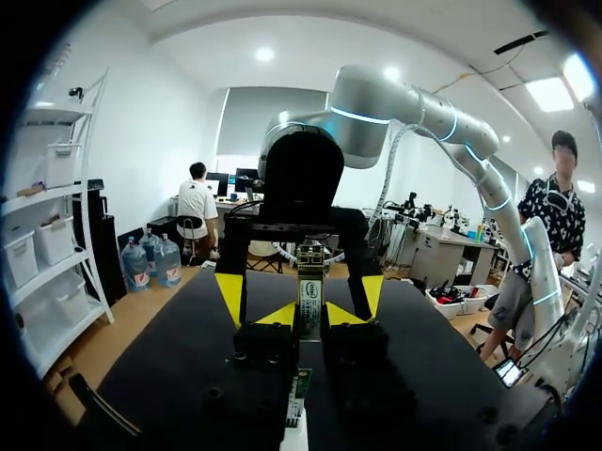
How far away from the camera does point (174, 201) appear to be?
7.242ft

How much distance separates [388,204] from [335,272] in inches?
43.84

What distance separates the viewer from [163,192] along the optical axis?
203.2 cm

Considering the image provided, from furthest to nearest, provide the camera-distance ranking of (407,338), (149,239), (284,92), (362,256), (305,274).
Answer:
(284,92), (149,239), (407,338), (362,256), (305,274)

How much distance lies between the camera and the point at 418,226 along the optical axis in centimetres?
186.3

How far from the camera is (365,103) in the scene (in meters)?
0.232

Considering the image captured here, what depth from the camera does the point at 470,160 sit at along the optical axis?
373 mm

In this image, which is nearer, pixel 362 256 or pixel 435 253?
pixel 362 256

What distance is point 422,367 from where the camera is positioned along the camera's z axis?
0.832ft

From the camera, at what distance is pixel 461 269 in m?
1.678

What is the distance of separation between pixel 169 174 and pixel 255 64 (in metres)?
1.843

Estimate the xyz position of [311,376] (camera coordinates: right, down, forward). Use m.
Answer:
(0.003, 0.230, 0.248)

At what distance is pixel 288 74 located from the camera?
6.900 feet

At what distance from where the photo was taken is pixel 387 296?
51.7 centimetres

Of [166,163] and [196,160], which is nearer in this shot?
[166,163]

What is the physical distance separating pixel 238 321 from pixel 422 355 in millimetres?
371

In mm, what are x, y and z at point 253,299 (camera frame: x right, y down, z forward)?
(-136, 168, 443)

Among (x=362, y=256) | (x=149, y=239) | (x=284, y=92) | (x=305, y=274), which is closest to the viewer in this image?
(x=305, y=274)

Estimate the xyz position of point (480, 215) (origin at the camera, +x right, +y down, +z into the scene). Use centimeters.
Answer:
(253.0, -21.2, 213.4)

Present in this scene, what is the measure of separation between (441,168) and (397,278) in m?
2.045

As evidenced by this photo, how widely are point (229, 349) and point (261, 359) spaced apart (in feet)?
0.936

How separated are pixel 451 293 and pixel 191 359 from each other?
2.125 m

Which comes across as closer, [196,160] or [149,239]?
[149,239]
